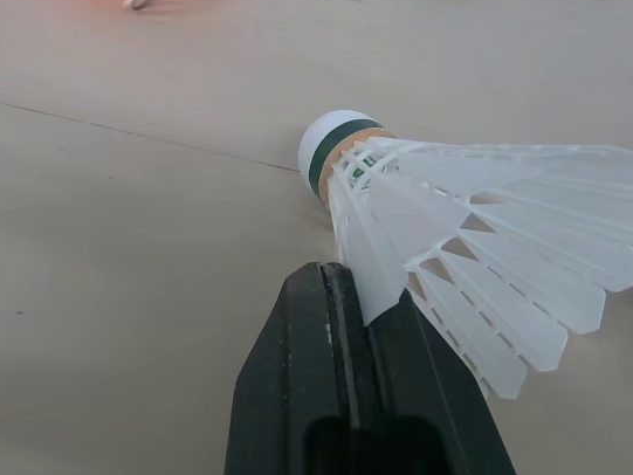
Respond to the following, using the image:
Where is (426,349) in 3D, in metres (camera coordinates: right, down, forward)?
(0.015, 0.015, 0.064)

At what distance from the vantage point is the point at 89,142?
0.133m

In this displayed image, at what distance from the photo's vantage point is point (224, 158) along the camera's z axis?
5.28 inches

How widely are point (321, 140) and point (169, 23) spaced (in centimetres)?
11.2

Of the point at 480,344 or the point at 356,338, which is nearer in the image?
the point at 356,338

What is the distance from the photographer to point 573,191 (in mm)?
100

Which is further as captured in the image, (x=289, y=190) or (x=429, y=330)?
(x=289, y=190)

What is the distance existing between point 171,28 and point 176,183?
3.68 inches

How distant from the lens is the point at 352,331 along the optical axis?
6.6 cm

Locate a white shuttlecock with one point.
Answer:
[449, 224]

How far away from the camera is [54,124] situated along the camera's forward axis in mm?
136

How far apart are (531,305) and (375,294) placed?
0.049m

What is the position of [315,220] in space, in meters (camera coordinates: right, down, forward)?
(0.000, -0.005, 0.123)

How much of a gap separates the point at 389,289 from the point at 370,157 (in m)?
0.043

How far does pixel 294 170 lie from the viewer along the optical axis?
134 millimetres

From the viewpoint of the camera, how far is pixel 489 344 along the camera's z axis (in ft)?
0.341

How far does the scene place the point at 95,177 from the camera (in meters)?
0.123

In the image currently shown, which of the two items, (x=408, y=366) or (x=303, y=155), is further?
(x=303, y=155)
